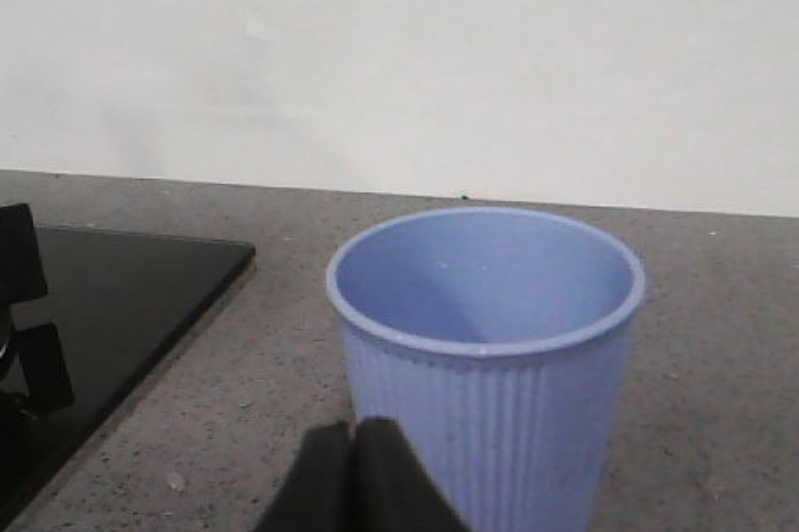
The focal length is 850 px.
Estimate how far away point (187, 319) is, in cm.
41.8
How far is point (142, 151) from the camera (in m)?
0.608
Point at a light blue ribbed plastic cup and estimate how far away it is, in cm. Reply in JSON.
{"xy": [485, 315], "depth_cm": 26.9}
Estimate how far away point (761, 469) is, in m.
0.305
